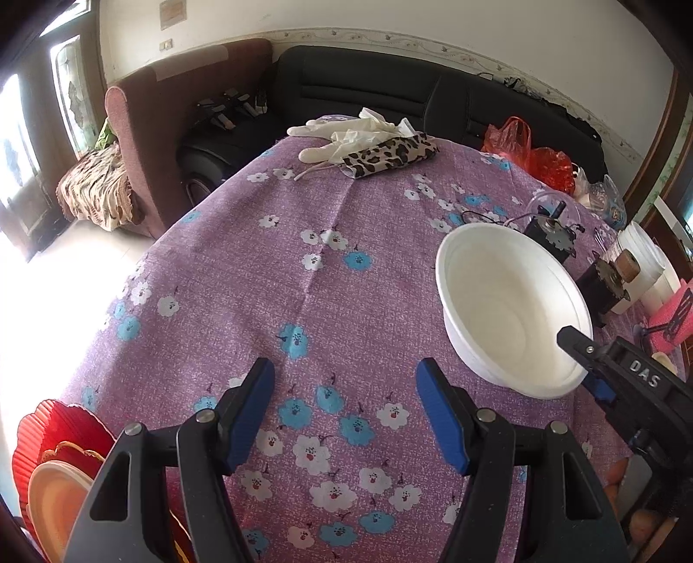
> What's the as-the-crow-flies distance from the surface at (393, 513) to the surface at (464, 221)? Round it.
About 29 cm.
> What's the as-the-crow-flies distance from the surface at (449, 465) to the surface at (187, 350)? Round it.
About 20 cm.
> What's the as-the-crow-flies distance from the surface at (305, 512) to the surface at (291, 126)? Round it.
About 143 cm.
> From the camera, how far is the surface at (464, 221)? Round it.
Depth: 28 cm.
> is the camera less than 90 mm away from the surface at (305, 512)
No.
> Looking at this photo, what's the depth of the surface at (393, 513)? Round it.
It's roughly 12 cm from the lens.
